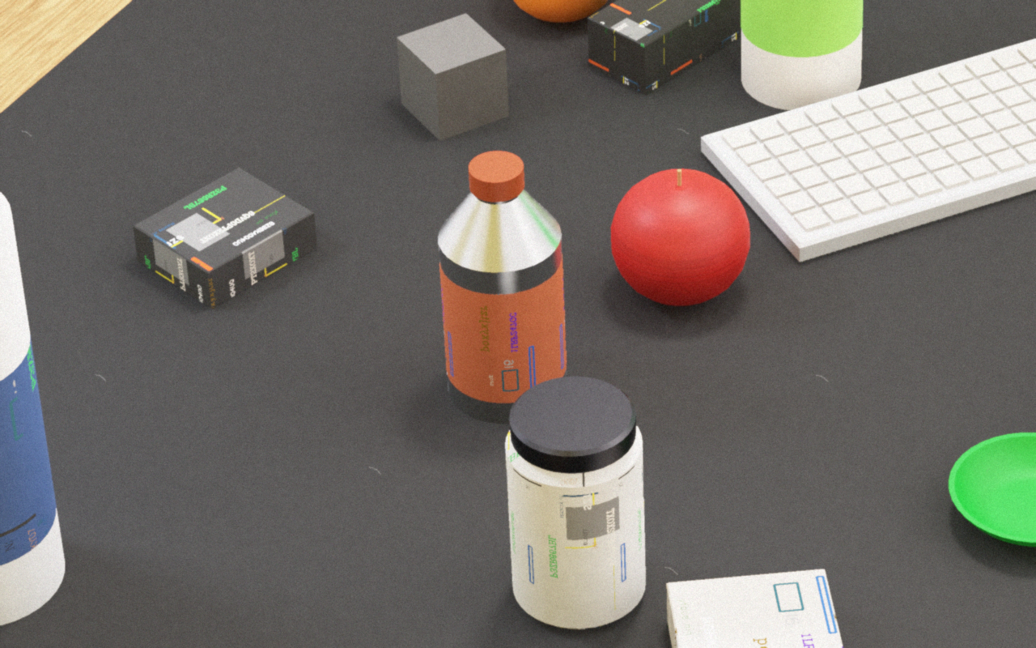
### Which is the more distant of the box at pixel (x=225, y=237) and the jar at pixel (x=575, y=502)? Answer in a sentence.
The box is the more distant one.

### Find the depth of pixel (x=57, y=378). Tell me briefly.
Estimated at 2.09 meters.

### Camera-to-bottle at pixel (x=500, y=292) range? Answer in a sentence.
Its depth is about 1.98 meters.

### What's the range from the camera to the block at pixel (x=452, y=76)? Tell me briefly.
Roughly 2.24 meters from the viewpoint.

### What's the range from the camera to pixel (x=39, y=334)? Tell me briefly.
Roughly 2.12 meters from the viewpoint.

### What's the straight distance from the jar at pixel (x=575, y=502) over to pixel (x=508, y=266)? Tell me briefly.
0.18 meters

### Looking at this photo, what's the depth of pixel (x=147, y=227)? Tell me briefly.
Maybe 2.15 meters.

